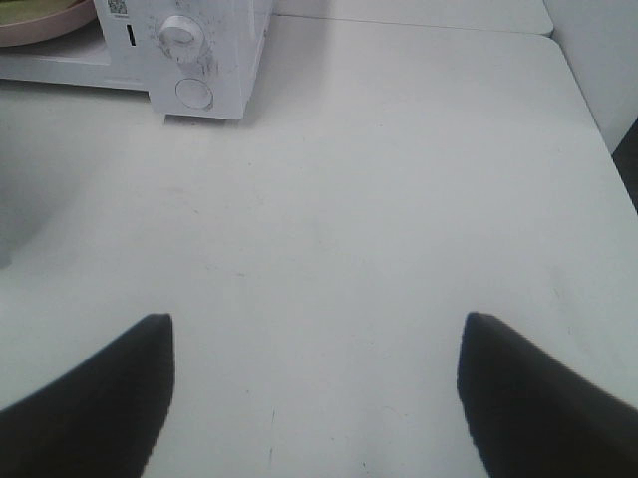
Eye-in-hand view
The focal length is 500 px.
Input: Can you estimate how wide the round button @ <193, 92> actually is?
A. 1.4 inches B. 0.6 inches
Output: A. 1.4 inches
